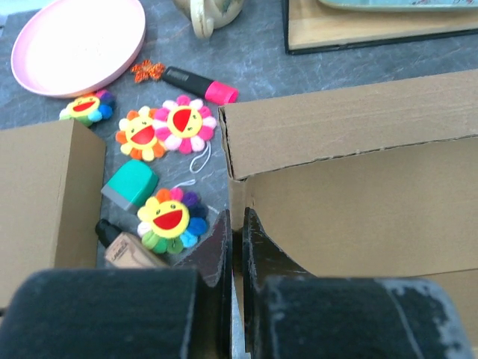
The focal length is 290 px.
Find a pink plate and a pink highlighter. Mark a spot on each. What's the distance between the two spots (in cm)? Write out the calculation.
Pink plate: at (78, 44), depth ≈ 43.1 cm
Pink highlighter: at (216, 93), depth ≈ 34.9 cm
Difference in the image plane ≈ 23.5 cm
Depth difference = 43.1 - 34.9 = 8.2 cm
Total distance = sqrt(difference in the image plane^2 + depth difference^2) = sqrt(23.5^2 + 8.2^2) = 24.9 cm
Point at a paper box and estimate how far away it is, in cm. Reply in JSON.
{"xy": [357, 177], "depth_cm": 18.8}
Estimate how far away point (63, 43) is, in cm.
43.5
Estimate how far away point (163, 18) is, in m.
0.433
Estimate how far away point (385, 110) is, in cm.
11.9
